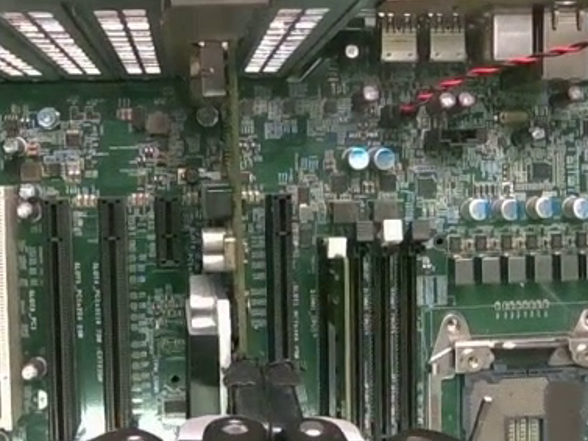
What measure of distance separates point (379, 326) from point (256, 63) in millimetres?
109

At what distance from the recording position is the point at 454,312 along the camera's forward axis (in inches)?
9.69

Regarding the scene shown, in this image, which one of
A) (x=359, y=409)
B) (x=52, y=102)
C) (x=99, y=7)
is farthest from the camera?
(x=359, y=409)

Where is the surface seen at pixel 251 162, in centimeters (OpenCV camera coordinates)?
(-1.6, -2.2, 22.9)

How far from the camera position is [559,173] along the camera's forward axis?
0.25 metres

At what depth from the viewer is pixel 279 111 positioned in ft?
0.76

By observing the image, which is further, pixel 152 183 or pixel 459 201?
pixel 459 201

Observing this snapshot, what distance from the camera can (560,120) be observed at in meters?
0.25

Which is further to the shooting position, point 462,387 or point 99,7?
point 462,387

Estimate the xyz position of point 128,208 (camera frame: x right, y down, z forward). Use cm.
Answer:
(-6.1, -0.5, 22.3)

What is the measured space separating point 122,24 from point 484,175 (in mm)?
157

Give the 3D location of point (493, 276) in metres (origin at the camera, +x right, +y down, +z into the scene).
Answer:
(0.074, 0.021, 0.241)

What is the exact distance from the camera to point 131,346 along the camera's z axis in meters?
0.23

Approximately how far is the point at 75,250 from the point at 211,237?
0.08 metres

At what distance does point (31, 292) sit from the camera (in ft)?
0.71

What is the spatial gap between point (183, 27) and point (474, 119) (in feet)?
0.46

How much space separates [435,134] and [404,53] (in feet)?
0.11

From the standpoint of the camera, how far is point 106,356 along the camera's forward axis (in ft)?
0.73

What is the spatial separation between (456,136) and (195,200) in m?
0.10

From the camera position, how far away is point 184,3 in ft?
0.39

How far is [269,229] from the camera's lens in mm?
230

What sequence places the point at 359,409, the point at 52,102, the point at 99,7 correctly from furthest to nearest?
the point at 359,409 > the point at 52,102 > the point at 99,7

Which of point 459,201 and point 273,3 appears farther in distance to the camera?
point 459,201
